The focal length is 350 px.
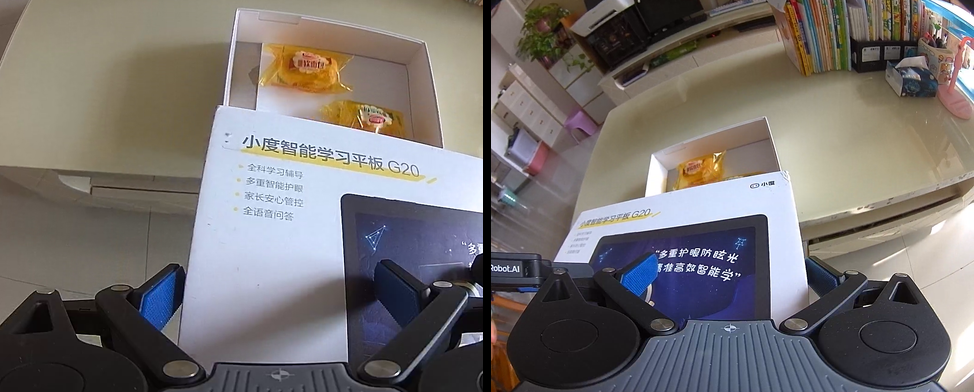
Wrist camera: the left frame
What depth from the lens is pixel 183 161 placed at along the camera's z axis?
390 mm

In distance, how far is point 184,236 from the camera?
82.1 cm

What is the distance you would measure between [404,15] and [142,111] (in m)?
0.426

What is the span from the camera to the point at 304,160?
163 mm

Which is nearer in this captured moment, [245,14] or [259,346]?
[259,346]

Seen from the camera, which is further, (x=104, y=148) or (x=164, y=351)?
(x=104, y=148)

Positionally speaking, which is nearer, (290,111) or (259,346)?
(259,346)

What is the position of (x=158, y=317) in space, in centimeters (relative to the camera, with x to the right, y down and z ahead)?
(-2.9, 4.1, 11.0)

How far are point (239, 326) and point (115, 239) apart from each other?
772mm

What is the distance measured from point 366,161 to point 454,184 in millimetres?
58

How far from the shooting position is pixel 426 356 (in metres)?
0.062

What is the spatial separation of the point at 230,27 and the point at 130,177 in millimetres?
239

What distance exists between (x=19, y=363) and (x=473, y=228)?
0.204 m

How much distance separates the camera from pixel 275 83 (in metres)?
0.397

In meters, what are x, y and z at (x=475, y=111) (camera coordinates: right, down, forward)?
(0.353, -0.130, 0.426)

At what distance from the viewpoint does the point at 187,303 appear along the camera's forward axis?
12.8 cm

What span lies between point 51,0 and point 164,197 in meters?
0.386

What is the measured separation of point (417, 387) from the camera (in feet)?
0.170

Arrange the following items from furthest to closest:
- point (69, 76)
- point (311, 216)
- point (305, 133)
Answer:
1. point (69, 76)
2. point (305, 133)
3. point (311, 216)

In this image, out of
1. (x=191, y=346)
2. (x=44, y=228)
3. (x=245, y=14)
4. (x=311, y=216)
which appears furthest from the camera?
(x=44, y=228)

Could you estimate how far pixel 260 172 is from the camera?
0.158 m

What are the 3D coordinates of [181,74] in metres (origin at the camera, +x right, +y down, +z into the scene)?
(-0.078, -0.151, 0.413)

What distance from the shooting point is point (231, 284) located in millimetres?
133
